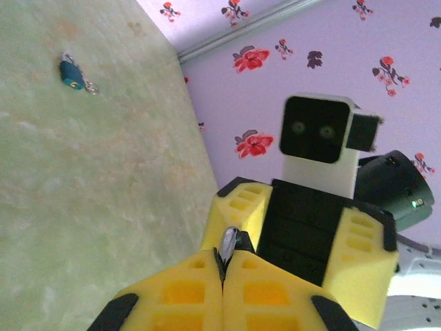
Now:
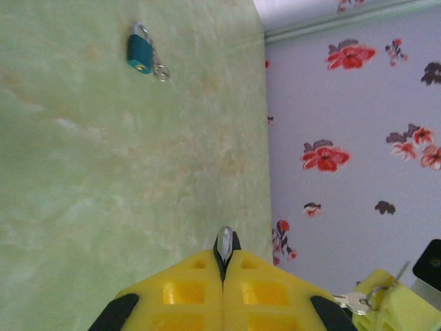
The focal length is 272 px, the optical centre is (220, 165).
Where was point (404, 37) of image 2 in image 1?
[287, 36]
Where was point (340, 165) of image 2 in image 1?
[268, 147]
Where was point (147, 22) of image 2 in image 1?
[71, 52]
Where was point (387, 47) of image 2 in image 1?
[276, 47]
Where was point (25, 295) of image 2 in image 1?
[26, 239]
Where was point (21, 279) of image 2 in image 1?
[21, 228]
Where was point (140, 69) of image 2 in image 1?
[74, 86]
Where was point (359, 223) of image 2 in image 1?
hidden
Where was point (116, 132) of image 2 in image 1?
[66, 132]
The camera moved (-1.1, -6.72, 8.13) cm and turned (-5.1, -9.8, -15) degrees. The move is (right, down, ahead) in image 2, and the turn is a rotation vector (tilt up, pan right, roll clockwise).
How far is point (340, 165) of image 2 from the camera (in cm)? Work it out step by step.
Match in image 1: (268, 147)
Lens distortion: small
With the camera's turn undone = (268, 147) rotated by (5.1, 9.8, 15) degrees = (325, 141)
Disparity in y = 141 − 165 = -24 px
Pixels from centre = 141 − 165 = -24 px
Depth = (focal length × move down − pixels from centre × move ahead) / disparity = (272 × (-6.72) − (-24) × 8.13) / (-24) = (-1827.84 − (-195.12)) / (-24) = -1632.72 / (-24) = 68.0 cm
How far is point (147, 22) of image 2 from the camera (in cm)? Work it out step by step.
Match in image 1: (71, 52)
Lens distortion: small
With the camera's turn undone = (71, 52) rotated by (5.1, 9.8, 15) degrees = (157, 3)
Disparity in y = 3 − 22 = -19 px
Pixels from centre = 3 − 165 = -162 px
Depth = (focal length × move down − pixels from centre × move ahead) / disparity = (272 × (-6.72) − (-162) × 8.13) / (-19) = (-1827.84 − (-1317.06)) / (-19) = -510.78 / (-19) = 26.9 cm
